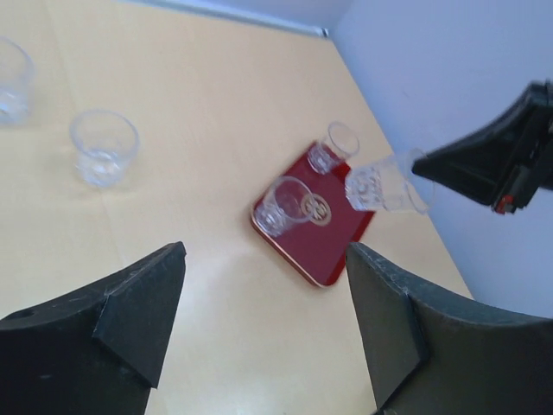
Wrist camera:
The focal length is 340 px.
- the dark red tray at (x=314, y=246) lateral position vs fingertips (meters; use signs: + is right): 0.059
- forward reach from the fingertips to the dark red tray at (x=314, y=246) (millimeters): 199
